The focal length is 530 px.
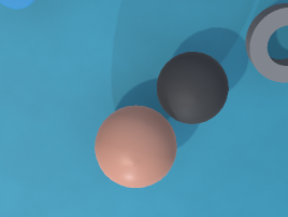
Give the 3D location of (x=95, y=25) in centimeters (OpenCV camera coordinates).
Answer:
(-3.9, -6.6, 42.8)

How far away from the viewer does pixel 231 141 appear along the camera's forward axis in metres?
0.461

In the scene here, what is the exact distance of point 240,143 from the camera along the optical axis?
46.2 centimetres

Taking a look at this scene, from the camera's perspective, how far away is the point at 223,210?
1.592 feet

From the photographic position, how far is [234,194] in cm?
48.0

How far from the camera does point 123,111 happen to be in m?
0.413

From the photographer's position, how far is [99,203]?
483 mm

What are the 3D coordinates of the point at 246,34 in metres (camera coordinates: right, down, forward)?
(0.084, -0.060, 0.429)

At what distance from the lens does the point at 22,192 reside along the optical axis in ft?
1.575

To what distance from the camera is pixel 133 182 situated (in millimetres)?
406

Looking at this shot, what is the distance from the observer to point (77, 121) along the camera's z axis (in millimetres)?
456
